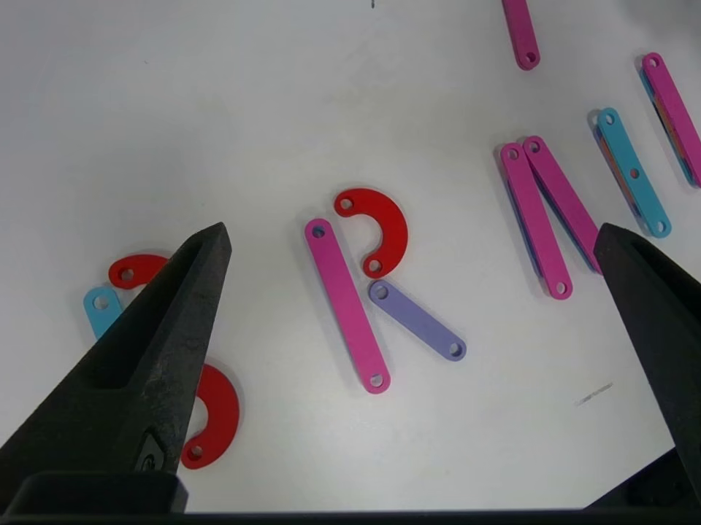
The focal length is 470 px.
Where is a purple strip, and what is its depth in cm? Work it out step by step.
Pixel: (418, 322)
Edge pixels: (370, 284), (463, 357)
Span in the image = sqrt((463 - 370)^2 + (357 - 284)^2) = 118 px
Actual span ≈ 9.0 cm
Distance from the camera = focal length * actual span / span in the image = 470 * 9.0 / 118 = 35.8 cm
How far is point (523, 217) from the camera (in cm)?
37.0
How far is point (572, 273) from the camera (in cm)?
38.5
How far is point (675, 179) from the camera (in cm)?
41.4
